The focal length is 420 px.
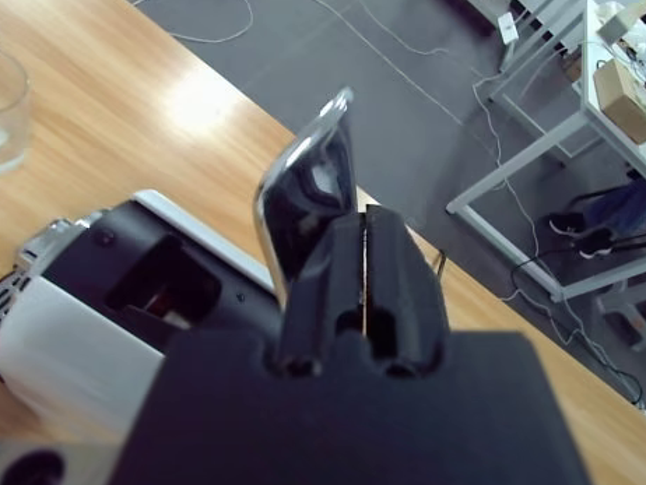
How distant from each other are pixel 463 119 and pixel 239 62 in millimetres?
1329

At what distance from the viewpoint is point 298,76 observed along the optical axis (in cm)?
182.5

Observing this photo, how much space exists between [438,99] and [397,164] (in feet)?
2.345

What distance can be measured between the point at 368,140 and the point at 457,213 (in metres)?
0.531

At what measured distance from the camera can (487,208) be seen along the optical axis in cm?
203.9

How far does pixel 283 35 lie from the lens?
6.251 feet

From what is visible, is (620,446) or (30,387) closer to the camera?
(30,387)

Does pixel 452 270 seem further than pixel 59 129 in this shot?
Yes

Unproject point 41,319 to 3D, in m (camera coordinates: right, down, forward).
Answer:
(-0.105, 0.029, 0.161)

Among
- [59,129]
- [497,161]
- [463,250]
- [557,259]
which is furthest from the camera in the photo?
[497,161]

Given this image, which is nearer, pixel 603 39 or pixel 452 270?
pixel 452 270

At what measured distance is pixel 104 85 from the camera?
45.2 cm

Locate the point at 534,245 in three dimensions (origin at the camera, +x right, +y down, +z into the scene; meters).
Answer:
(1.100, 0.015, 2.095)

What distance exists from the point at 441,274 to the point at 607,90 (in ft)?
3.963

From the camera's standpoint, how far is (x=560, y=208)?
2412 millimetres

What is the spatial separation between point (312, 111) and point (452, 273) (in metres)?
1.337

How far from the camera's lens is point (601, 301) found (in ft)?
6.923

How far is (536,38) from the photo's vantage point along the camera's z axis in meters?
3.018

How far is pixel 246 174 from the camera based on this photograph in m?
0.493

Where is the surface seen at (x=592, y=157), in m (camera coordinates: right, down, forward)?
(2.038, -0.646, 3.012)

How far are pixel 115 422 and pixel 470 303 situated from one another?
502 millimetres

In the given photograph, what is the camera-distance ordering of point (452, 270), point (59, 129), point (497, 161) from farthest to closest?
point (497, 161) > point (452, 270) > point (59, 129)

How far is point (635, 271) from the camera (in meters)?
1.689
